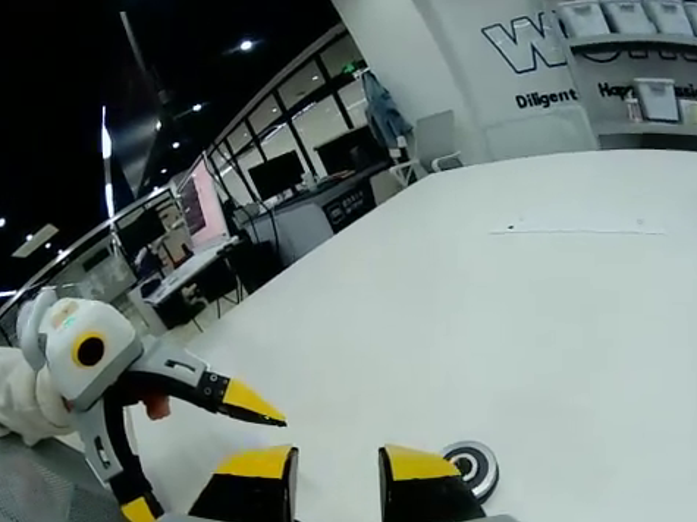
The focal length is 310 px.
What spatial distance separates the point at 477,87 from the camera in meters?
1.945

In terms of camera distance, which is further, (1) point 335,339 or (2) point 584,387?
(1) point 335,339

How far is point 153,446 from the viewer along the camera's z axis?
0.935ft

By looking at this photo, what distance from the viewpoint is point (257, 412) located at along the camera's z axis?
188 millimetres

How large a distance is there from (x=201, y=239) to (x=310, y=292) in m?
0.505

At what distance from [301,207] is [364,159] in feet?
2.420

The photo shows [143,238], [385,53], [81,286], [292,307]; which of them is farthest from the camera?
[81,286]

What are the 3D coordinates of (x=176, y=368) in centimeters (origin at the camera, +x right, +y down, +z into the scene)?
(-12.9, 7.8, 19.7)

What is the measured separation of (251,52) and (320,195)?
2473 mm

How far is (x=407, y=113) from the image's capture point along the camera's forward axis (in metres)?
2.262

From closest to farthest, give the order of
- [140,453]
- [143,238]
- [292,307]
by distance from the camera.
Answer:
[140,453] → [292,307] → [143,238]

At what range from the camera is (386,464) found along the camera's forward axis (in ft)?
0.280

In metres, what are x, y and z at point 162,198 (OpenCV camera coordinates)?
(-3.247, -1.206, 4.725)

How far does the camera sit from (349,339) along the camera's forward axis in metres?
0.354

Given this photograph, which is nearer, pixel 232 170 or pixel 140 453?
pixel 140 453

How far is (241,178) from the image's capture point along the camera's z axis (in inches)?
189.40

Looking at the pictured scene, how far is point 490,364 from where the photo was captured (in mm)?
230

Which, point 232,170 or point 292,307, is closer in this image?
point 292,307

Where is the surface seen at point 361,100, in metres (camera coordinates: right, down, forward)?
(0.177, -1.893, 3.303)

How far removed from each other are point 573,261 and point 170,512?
508 mm

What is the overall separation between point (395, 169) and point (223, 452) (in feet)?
7.808

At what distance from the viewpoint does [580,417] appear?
14.5cm

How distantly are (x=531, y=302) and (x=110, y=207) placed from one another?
570.8 centimetres
